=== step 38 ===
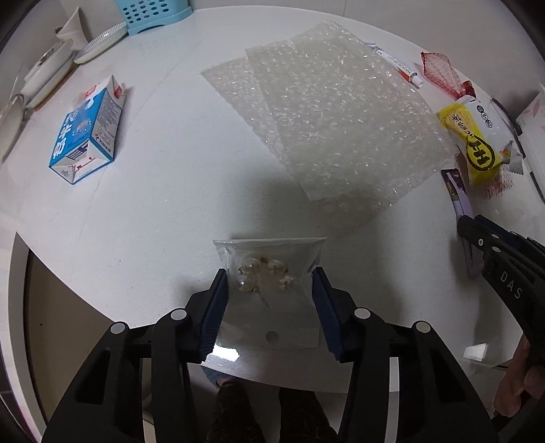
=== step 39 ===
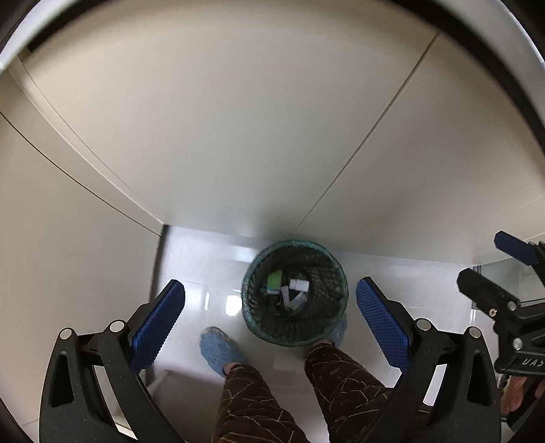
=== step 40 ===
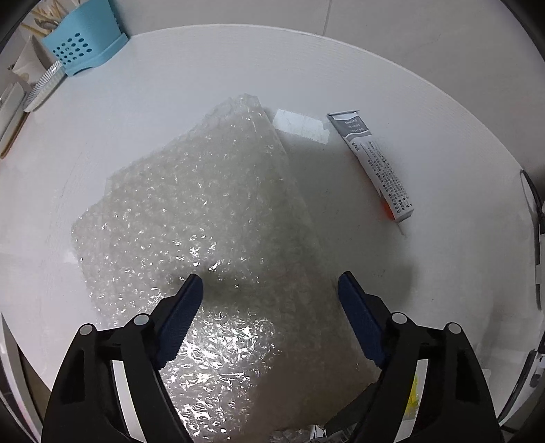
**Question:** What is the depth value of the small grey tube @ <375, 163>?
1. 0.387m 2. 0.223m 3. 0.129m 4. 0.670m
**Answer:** 3

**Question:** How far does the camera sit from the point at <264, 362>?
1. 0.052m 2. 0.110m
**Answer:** 2

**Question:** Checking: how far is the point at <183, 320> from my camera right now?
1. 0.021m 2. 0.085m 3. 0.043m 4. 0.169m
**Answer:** 2

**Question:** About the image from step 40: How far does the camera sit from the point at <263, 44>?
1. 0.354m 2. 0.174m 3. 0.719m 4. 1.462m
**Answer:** 2

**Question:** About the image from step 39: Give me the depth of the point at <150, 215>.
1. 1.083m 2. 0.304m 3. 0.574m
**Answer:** 3

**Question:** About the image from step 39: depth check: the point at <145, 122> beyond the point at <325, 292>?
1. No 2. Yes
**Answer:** 1

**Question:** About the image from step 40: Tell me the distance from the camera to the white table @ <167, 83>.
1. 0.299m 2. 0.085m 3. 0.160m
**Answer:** 3

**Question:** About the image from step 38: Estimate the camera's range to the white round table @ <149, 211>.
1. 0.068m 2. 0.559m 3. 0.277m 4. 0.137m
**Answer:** 4

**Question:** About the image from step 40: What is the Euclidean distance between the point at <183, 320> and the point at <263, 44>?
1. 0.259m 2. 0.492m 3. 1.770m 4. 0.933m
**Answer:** 1

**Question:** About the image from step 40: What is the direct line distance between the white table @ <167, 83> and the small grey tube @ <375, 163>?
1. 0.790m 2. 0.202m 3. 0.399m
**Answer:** 2

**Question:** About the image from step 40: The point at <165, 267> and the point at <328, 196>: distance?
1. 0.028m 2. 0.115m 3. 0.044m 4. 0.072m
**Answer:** 2

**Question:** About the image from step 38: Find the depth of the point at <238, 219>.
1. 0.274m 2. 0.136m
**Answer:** 2

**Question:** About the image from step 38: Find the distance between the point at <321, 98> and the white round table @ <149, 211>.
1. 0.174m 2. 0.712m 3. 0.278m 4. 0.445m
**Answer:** 1

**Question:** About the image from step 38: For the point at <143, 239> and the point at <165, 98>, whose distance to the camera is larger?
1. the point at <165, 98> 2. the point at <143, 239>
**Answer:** 1

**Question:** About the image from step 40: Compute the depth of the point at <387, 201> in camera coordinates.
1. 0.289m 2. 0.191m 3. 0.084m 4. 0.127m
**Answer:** 4

